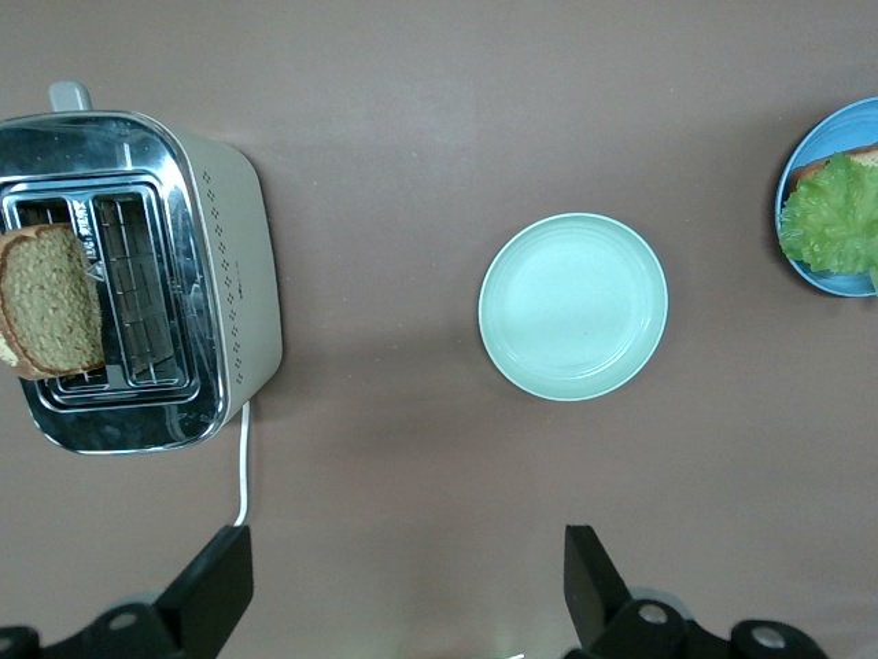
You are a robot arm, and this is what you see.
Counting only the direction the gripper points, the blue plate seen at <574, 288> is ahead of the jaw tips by 16.2 inches.
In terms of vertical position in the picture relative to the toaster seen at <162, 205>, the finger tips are further down.
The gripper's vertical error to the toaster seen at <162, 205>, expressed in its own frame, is 5.3 inches up.
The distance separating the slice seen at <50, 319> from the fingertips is 13.3 inches.
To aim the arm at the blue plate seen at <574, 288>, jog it 5.9 inches right and 3.0 inches up.
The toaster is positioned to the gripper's left.
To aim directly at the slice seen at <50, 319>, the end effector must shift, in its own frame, up.
